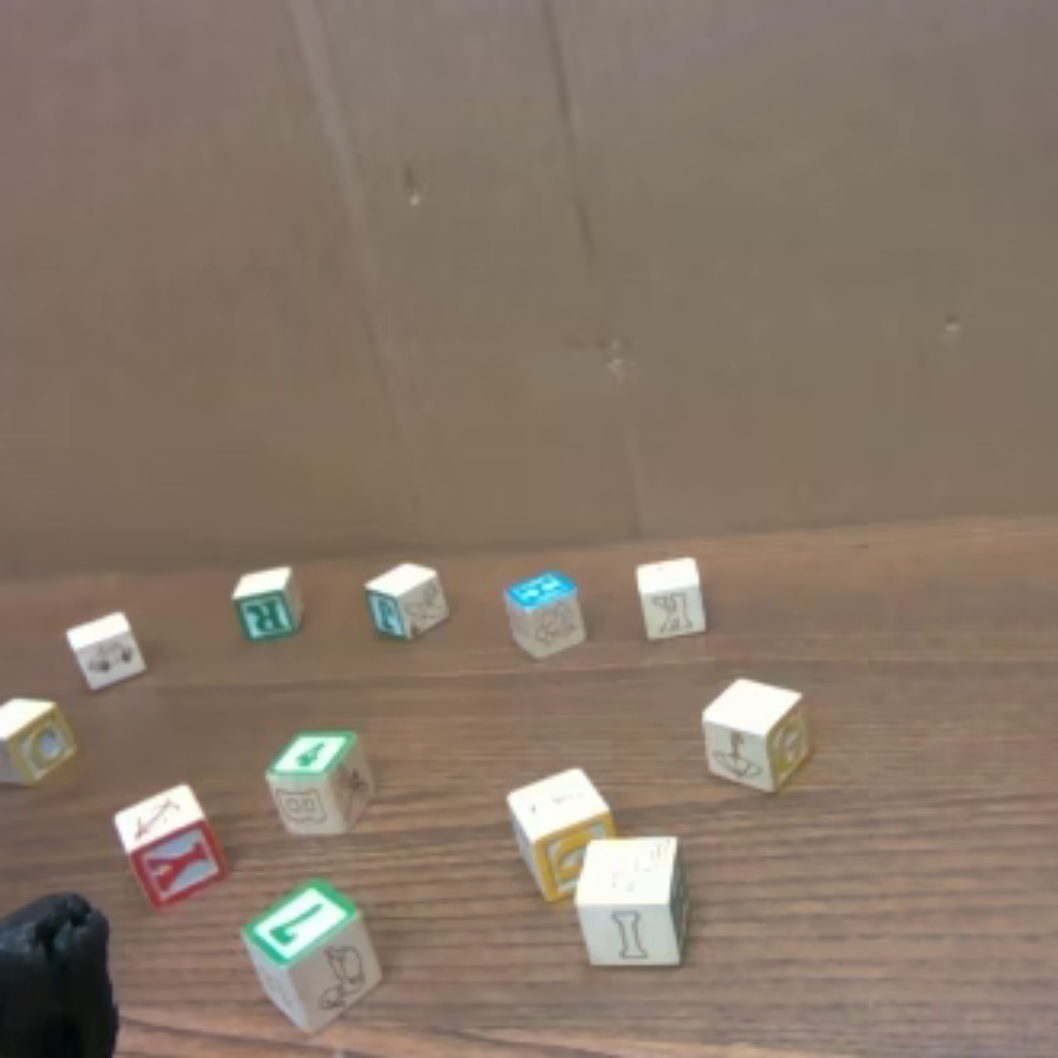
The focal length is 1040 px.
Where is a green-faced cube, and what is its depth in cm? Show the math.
Location: (312, 940)
Opposite edges: (275, 903), (350, 1003)
Size in pixels = sqrt((350 - 275)**2 + (1003 - 903)**2) = 125 px
Physical size ~ 4.1 cm
Distance = focal length * physical size / size in pixels = 1040 * 4.1 / 125 = 34.1 cm
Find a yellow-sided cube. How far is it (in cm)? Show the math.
Location: (559, 812)
Opposite edges: (520, 854), (607, 811)
Size in pixels = sqrt((607 - 520)**2 + (854 - 811)**2) = 97 px
Physical size ~ 3.4 cm
Distance = focal length * physical size / size in pixels = 1040 * 3.4 / 97 = 36.5 cm
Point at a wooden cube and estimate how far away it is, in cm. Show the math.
Location: (161, 828)
Opposite edges: (147, 798), (191, 891)
Size in pixels = sqrt((191 - 147)**2 + (891 - 798)**2) = 103 px
Physical size ~ 4.0 cm
Distance = focal length * physical size / size in pixels = 1040 * 4.0 / 103 = 40.4 cm
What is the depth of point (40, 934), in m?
0.083
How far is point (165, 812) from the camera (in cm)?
40.8
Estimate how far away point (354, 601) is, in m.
0.641
